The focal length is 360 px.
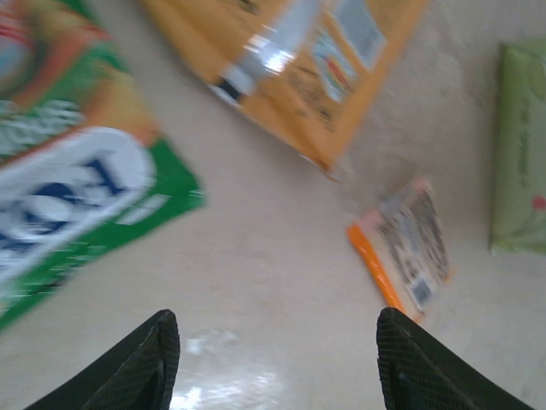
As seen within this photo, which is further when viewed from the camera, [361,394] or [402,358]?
[361,394]

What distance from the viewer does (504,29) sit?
1.148 ft

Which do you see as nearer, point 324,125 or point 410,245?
point 324,125

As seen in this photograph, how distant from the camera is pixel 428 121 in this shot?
0.960ft

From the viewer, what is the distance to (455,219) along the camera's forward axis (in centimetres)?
32.1

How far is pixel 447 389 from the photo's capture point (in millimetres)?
61

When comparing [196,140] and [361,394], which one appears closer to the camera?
[196,140]

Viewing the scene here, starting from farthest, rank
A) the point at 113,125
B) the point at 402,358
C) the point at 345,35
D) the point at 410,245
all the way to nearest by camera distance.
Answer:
1. the point at 410,245
2. the point at 345,35
3. the point at 113,125
4. the point at 402,358

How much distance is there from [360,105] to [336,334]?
0.504 ft

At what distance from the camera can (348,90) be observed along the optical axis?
213 mm

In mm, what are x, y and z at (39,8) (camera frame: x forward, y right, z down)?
(133, -87, -73)

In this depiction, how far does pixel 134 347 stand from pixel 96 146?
9.8cm

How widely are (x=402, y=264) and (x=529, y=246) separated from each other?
0.14 metres

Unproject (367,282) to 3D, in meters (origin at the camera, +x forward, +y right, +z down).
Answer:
(0.263, 0.069, 0.056)

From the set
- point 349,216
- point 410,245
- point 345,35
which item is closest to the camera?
point 345,35

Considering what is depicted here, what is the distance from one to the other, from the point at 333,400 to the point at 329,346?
4.0 cm

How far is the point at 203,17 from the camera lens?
0.16 m

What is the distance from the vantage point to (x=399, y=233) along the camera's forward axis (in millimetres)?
265

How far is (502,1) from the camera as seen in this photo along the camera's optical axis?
1.137ft

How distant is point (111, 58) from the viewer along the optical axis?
151 mm

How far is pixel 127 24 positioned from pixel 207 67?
1.62 inches

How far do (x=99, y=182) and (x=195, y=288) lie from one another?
78 millimetres

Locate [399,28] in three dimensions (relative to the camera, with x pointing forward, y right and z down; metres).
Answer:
(0.238, 0.085, -0.118)
